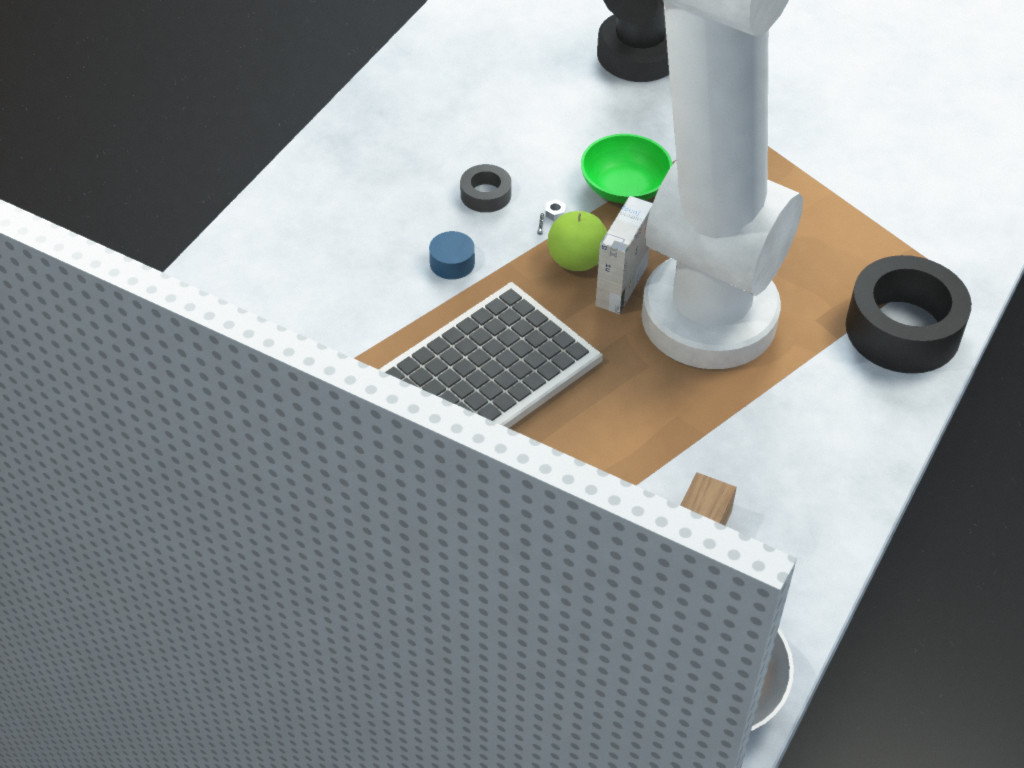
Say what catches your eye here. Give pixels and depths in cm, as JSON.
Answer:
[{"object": "bowl", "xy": [625, 167], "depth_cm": 174.0}]

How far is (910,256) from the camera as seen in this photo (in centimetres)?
159.8

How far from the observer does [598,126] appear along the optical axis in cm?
178.9

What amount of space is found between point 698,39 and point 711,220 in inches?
9.99

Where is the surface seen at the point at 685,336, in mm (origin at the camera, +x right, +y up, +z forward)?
(166, 45, 1545)

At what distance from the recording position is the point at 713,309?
1535 millimetres

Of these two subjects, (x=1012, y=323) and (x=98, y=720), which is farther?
(x=1012, y=323)

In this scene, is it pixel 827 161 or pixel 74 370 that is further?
pixel 827 161

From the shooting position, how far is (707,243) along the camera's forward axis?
1460mm

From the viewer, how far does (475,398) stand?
1.516 m

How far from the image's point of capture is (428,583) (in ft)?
3.021

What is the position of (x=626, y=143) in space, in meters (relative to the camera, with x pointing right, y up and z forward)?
(0.123, 0.259, 1.738)

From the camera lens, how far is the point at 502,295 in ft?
5.250

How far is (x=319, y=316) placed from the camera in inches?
63.10

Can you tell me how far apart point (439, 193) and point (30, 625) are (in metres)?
0.645

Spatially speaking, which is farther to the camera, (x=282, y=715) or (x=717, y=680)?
(x=282, y=715)

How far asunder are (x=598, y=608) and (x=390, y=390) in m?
0.158

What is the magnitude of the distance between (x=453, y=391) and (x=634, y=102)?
1.566ft
